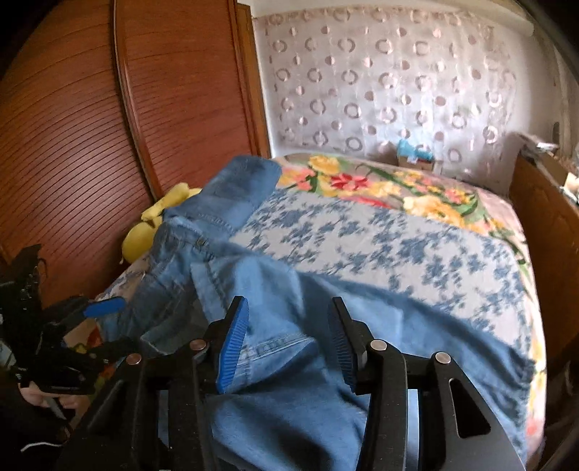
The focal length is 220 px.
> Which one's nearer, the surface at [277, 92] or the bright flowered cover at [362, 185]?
I'd say the bright flowered cover at [362, 185].
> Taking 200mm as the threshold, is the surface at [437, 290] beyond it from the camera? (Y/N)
Y
